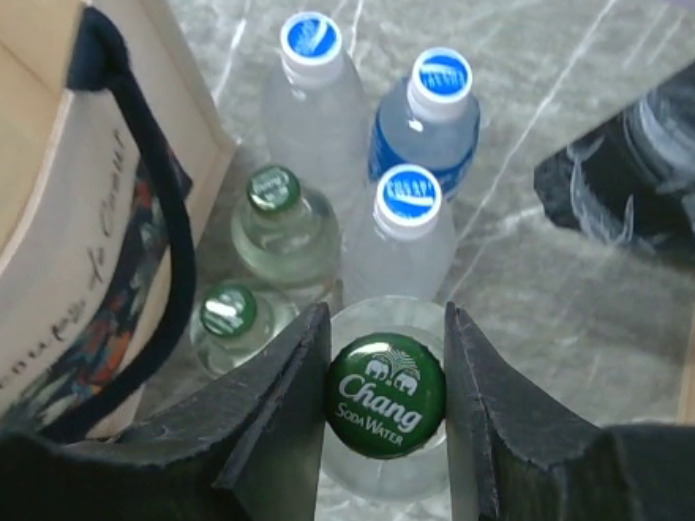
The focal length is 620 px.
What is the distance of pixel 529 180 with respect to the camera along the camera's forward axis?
1.660ft

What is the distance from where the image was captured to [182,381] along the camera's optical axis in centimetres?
46.3

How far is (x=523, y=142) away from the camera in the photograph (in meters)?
0.52

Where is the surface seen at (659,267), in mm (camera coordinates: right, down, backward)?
(255, 6, -485)

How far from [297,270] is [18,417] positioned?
160mm

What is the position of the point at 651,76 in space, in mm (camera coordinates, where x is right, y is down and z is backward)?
(276, -167, -533)

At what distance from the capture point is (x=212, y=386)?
0.10 m

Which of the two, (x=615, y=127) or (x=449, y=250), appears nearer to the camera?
(x=615, y=127)

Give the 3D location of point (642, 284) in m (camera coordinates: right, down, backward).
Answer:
(0.238, 0.020, -0.480)

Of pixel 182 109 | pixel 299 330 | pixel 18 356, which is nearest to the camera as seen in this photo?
pixel 299 330

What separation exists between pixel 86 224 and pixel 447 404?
0.23m

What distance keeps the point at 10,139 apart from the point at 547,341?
1.374ft

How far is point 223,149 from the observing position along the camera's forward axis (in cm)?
50.7

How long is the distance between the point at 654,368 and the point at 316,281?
0.899ft

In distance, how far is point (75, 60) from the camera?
9.38 inches

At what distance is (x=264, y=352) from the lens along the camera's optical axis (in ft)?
0.36

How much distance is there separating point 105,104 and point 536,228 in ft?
1.11

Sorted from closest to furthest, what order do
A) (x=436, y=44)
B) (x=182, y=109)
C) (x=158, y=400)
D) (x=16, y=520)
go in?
(x=16, y=520) < (x=182, y=109) < (x=158, y=400) < (x=436, y=44)

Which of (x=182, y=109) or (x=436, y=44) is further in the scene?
(x=436, y=44)

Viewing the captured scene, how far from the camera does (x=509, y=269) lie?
0.48 metres

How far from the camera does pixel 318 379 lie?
99 millimetres

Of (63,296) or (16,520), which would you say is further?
(63,296)

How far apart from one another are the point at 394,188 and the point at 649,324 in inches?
11.86
